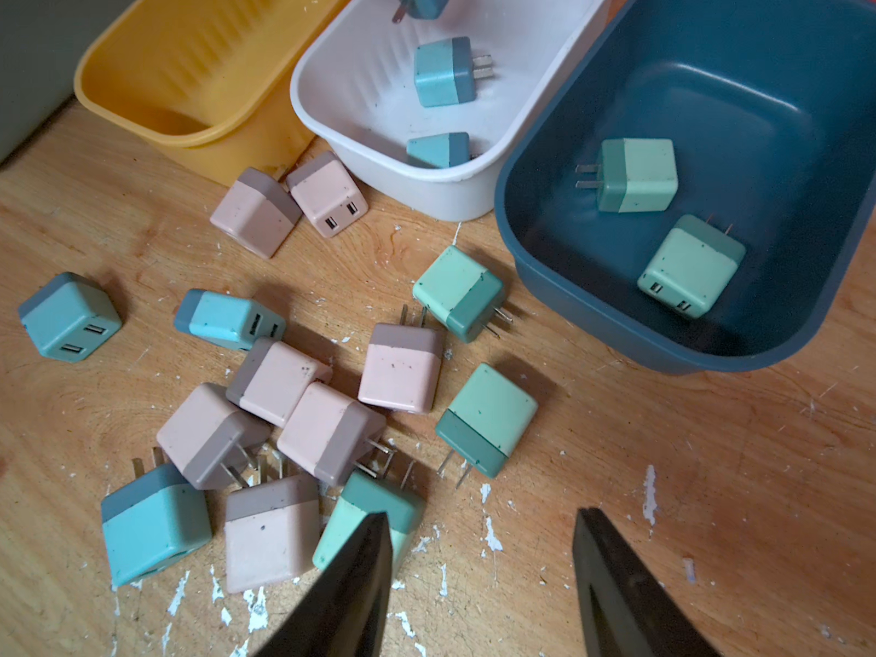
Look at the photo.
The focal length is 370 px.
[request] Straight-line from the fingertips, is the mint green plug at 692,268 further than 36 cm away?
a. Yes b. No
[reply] b
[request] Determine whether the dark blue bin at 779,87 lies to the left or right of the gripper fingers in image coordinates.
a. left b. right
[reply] b
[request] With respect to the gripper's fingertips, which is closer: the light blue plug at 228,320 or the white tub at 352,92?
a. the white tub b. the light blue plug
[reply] b
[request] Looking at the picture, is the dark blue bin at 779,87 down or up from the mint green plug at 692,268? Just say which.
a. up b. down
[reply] a
